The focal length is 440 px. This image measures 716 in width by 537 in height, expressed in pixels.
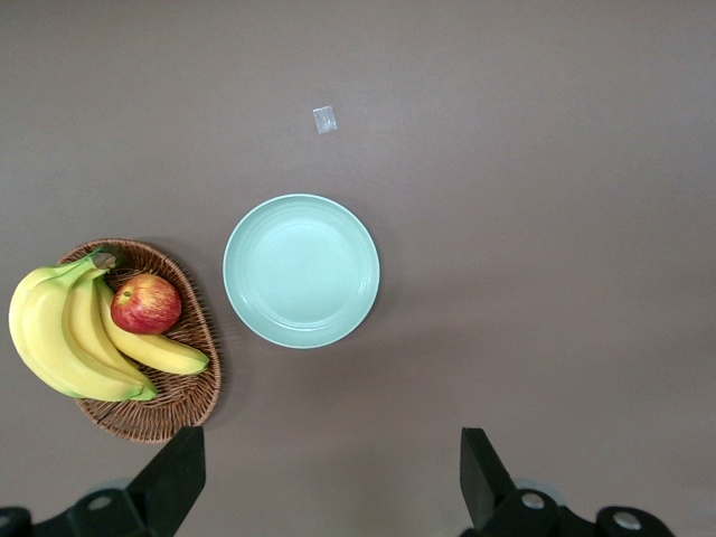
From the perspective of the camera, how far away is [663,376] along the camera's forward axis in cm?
58.4

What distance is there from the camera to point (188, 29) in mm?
518

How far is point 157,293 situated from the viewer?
1.664 ft

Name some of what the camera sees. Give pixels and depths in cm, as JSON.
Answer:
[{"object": "brown wicker basket", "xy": [191, 404], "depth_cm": 58.0}]

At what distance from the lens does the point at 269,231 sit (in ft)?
1.808

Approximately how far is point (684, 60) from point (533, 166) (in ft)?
0.693

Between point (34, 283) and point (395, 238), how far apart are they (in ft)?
1.348

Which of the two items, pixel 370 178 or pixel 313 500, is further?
pixel 313 500

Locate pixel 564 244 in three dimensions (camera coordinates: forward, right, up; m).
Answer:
(0.555, 0.261, 0.037)

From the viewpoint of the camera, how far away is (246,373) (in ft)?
1.939

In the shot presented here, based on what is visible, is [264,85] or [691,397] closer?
[264,85]

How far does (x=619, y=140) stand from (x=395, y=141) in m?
0.277

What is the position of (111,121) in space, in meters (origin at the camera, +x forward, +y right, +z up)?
(0.538, -0.313, 0.190)

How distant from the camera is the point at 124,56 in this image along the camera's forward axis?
524 mm

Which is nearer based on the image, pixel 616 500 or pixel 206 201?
pixel 206 201

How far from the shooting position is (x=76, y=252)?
1.720ft

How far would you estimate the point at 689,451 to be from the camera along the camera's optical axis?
1.972 ft

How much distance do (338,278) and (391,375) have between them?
152 mm
